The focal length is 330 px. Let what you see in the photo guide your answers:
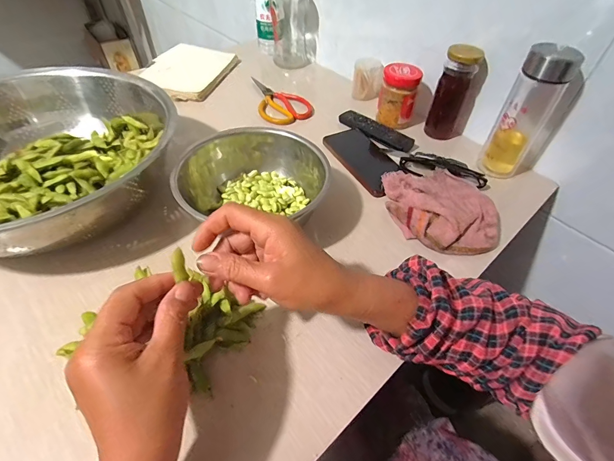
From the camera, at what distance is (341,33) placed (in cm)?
74.5

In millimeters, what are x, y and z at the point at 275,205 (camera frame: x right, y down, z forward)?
(-40, -33, 441)

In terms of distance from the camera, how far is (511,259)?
2.239ft

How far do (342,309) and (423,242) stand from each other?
0.212 m

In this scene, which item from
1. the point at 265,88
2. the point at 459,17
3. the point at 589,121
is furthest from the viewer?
the point at 265,88

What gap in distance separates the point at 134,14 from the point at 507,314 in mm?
1723

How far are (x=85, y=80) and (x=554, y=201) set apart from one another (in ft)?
2.602

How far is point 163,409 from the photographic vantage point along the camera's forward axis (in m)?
0.204

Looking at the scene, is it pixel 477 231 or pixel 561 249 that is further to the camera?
pixel 561 249

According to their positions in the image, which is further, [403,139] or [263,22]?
[263,22]

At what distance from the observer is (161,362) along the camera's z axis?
21.5cm

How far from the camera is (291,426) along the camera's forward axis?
11.52 inches

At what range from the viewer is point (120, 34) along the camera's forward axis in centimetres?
172.6

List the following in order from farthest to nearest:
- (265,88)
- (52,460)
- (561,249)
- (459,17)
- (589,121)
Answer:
(265,88)
(561,249)
(459,17)
(589,121)
(52,460)

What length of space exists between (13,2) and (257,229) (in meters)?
2.310

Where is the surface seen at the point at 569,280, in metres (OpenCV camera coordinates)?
(0.515, 0.098, 0.618)

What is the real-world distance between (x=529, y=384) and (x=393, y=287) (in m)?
0.158

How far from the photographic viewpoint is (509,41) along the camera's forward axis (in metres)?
0.518

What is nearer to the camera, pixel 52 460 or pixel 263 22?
pixel 52 460

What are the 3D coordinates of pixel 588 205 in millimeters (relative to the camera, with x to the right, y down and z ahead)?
(464, -41, 522)

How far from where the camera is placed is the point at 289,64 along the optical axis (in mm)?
827

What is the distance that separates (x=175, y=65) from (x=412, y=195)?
609mm

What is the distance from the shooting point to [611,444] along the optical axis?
23.3cm
